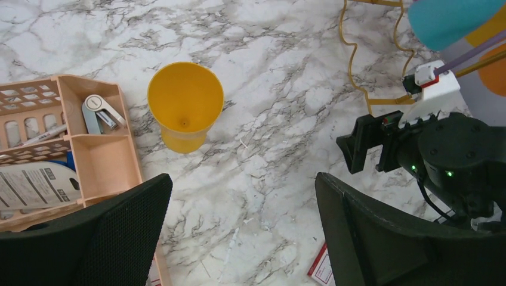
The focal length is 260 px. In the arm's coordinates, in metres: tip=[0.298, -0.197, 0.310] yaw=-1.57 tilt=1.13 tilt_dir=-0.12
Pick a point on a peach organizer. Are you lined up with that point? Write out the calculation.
Peach organizer: at (34, 98)
Spot straight below the gripper: (202, 198)
Error right in the picture ≈ -0.241 m
Error up in the picture ≈ 0.132 m
Picture right, in the arm's axes = (cos(yaw), sin(yaw)) = (cos(-1.57), sin(-1.57)) = (0.001, -1.000)
Picture up, in the arm's axes = (-sin(yaw), cos(yaw)) = (1.000, 0.001)
Move = error right × picture right + error up × picture up = -0.241 × (0.001, -1.000) + 0.132 × (1.000, 0.001) = (0.132, 0.241) m
New position = tip + move = (0.298, -0.197) + (0.132, 0.241) = (0.430, 0.044) m
Length of the move = √(0.132² + 0.241²) = 0.275 m
Lined up (within 0.02 m)? 0.275 ≥ 0.02, so no
